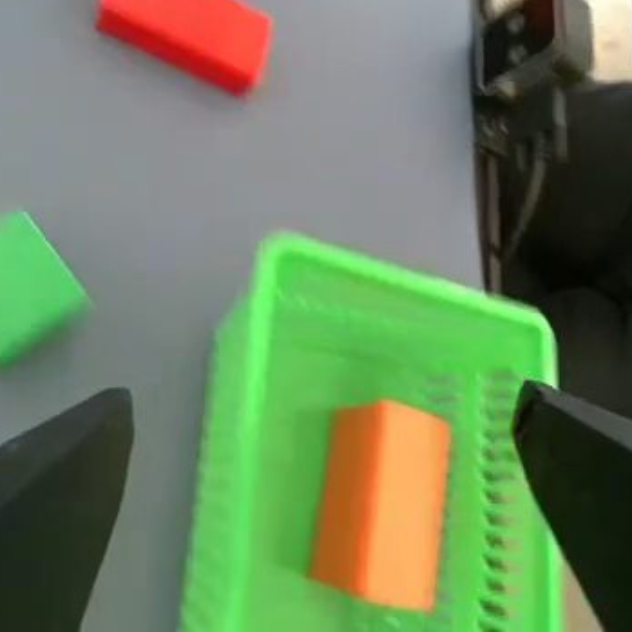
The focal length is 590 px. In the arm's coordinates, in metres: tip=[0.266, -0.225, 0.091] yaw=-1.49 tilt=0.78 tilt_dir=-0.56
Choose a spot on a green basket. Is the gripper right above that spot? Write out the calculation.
Green basket: at (372, 379)
Spot straight below the gripper: (138, 434)
Gap right in the picture ≈ 0.097 m
Gap up in the picture ≈ 0.024 m
Picture right, in the arm's axes = (cos(yaw), sin(yaw)) = (cos(-1.49), sin(-1.49)) = (0.081, -0.997)
Picture up, in the arm's axes = (-sin(yaw), cos(yaw)) = (0.997, 0.081)
Move = gap right · picture right + gap up · picture up = 0.097 · (0.081, -0.997) + 0.024 · (0.997, 0.081) = (0.032, -0.095) m
Goal = tip + move = (0.266, -0.225) + (0.032, -0.095) = (0.298, -0.320) m
Length of the move = √(0.032² + (-0.095)²) = 0.100 m
Lined up (within 0.02 m)? 0.100 ≥ 0.02, so no
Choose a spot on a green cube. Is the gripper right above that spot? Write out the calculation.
Green cube: at (4, 283)
Spot straight below the gripper: (138, 434)
Gap right in the picture ≈ -0.049 m
Gap up in the picture ≈ 0.038 m
Picture right, in the arm's axes = (cos(yaw), sin(yaw)) = (cos(-1.49), sin(-1.49)) = (0.081, -0.997)
Picture up, in the arm's axes = (-sin(yaw), cos(yaw)) = (0.997, 0.081)
Move = gap right · picture right + gap up · picture up = -0.049 · (0.081, -0.997) + 0.038 · (0.997, 0.081) = (0.034, 0.052) m
Goal = tip + move = (0.266, -0.225) + (0.034, 0.052) = (0.300, -0.173) m
Length of the move = √(0.034² + 0.052²) = 0.062 m
Lined up (within 0.02 m)? 0.062 ≥ 0.02, so no
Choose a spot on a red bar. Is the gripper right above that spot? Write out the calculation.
Red bar: at (185, 31)
Spot straight below the gripper: (138, 434)
Gap right in the picture ≈ 0.004 m
Gap up in the picture ≈ 0.147 m
Picture right, in the arm's axes = (cos(yaw), sin(yaw)) = (cos(-1.49), sin(-1.49)) = (0.081, -0.997)
Picture up, in the arm's axes = (-sin(yaw), cos(yaw)) = (0.997, 0.081)
Move = gap right · picture right + gap up · picture up = 0.004 · (0.081, -0.997) + 0.147 · (0.997, 0.081) = (0.147, 0.008) m
Goal = tip + move = (0.266, -0.225) + (0.147, 0.008) = (0.413, -0.217) m
Length of the move = √(0.147² + 0.008²) = 0.147 m
Lined up (within 0.02 m)? 0.147 ≥ 0.02, so no
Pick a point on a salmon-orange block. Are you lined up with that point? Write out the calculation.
Salmon-orange block: at (381, 506)
Spot straight below the gripper: (138, 434)
Gap right in the picture ≈ 0.075 m
Gap up in the picture ≈ -0.024 m
Picture right, in the arm's axes = (cos(yaw), sin(yaw)) = (cos(-1.49), sin(-1.49)) = (0.081, -0.997)
Picture up, in the arm's axes = (-sin(yaw), cos(yaw)) = (0.997, 0.081)
Move = gap right · picture right + gap up · picture up = 0.075 · (0.081, -0.997) + (-0.024) · (0.997, 0.081) = (-0.018, -0.077) m
Goal = tip + move = (0.266, -0.225) + (-0.018, -0.077) = (0.248, -0.302) m
Length of the move = √((-0.018)² + (-0.077)²) = 0.079 m
Lined up (within 0.02 m)? 0.079 ≥ 0.02, so no
